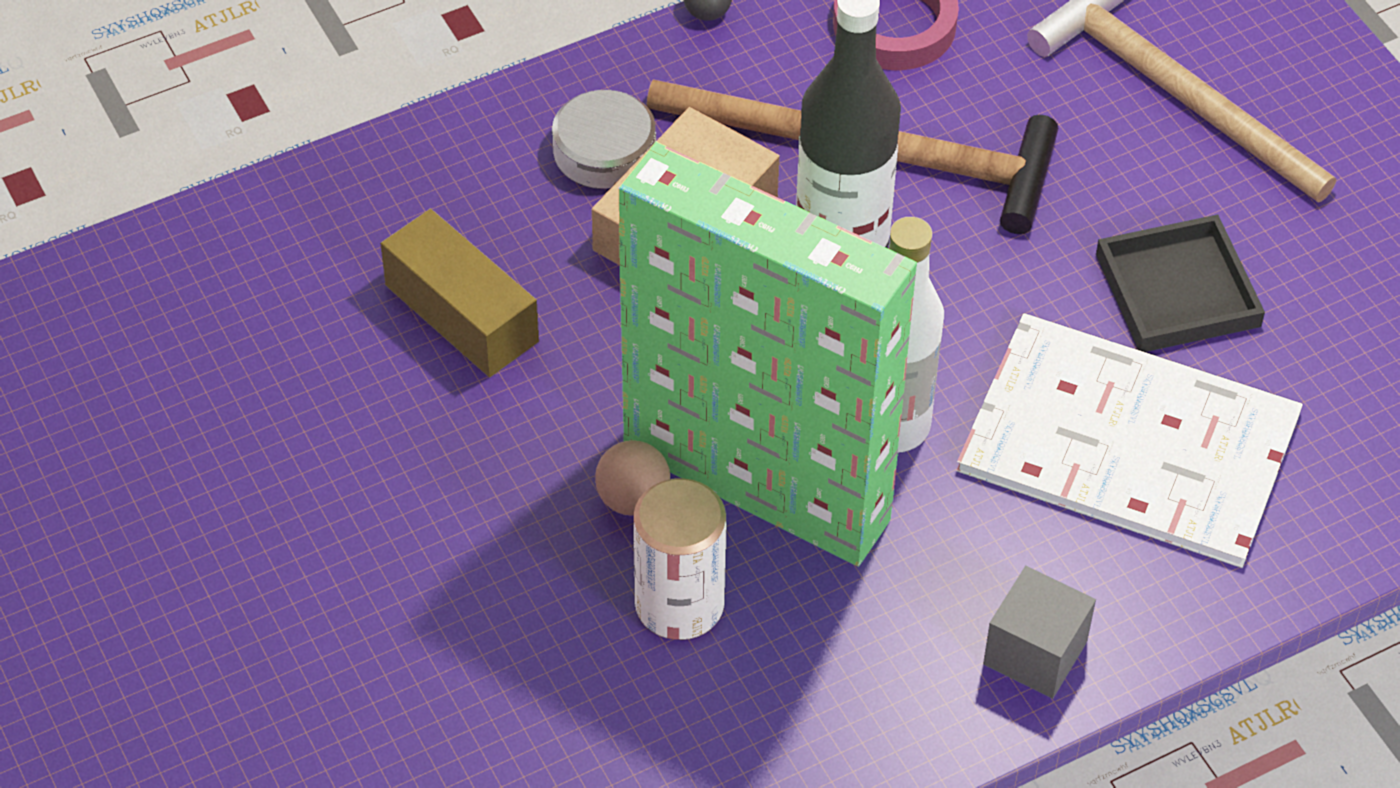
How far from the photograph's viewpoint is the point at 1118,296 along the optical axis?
8.053 ft

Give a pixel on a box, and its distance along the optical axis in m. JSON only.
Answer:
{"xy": [460, 292], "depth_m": 2.392}

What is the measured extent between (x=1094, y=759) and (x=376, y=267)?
95.2 cm

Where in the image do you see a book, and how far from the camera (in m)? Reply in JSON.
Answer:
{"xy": [1131, 439], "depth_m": 2.366}

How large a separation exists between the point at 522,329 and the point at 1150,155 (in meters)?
0.557

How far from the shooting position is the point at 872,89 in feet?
7.531

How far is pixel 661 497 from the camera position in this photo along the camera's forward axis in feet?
7.211

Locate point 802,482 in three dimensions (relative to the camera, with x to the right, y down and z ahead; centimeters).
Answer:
(7.6, 6.5, 226.6)

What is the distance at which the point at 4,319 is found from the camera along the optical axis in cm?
244.3

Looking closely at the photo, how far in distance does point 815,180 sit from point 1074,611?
39.7 cm

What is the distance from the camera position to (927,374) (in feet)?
7.559

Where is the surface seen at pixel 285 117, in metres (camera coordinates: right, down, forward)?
(-0.472, -0.315, 3.490)

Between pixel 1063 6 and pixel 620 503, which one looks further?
pixel 1063 6

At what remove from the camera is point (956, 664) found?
7.412ft

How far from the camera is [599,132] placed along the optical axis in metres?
2.518

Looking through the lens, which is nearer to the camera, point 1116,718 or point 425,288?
point 1116,718

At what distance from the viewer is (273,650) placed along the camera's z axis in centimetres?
226.2

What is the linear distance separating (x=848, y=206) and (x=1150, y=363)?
0.271 meters
